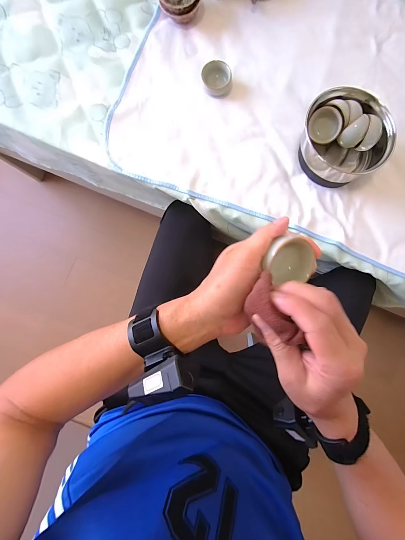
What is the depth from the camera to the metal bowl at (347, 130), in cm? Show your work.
Opposite edges: (342, 86), (342, 186)
Physical span across the line of sight ≈ 19.0 cm
Span in pixels = 186 - 86 = 100 px
Focal length ≈ 260 px
Distance from the camera = focal length * physical span / span in pixels = 260 * 19.0 / 100 = 49.4 cm
